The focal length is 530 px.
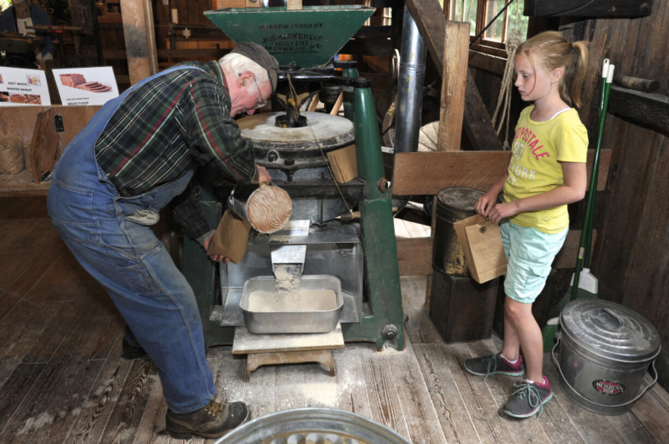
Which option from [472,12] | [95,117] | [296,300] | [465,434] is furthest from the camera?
[472,12]

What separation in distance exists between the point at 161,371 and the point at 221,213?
758 millimetres

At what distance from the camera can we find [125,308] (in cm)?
185

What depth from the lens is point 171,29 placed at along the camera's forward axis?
8.32 meters

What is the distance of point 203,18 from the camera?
10211 mm

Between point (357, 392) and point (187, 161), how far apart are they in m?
1.27

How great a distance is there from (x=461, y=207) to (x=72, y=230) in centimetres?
163

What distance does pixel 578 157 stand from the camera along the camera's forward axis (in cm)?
178

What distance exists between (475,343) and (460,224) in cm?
82

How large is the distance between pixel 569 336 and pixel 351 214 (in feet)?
3.46

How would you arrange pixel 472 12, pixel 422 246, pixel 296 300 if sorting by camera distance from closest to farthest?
pixel 296 300
pixel 422 246
pixel 472 12

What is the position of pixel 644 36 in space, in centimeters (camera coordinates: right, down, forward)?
(135, -81, 230)

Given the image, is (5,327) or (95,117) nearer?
(95,117)

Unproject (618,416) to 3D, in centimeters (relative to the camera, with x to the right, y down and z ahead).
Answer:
(118, 81, 218)

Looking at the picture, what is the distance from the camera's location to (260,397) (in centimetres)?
229

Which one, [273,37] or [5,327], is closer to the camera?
[273,37]

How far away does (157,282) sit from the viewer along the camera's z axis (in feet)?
5.77

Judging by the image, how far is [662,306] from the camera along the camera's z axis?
230 cm

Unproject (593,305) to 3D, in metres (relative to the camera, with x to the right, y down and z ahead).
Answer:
(1.12, 0.36, 2.28)

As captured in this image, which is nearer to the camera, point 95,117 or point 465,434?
point 95,117

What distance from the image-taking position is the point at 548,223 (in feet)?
6.49

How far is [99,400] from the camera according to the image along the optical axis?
2270 millimetres

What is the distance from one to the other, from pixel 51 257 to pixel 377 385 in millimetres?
2461
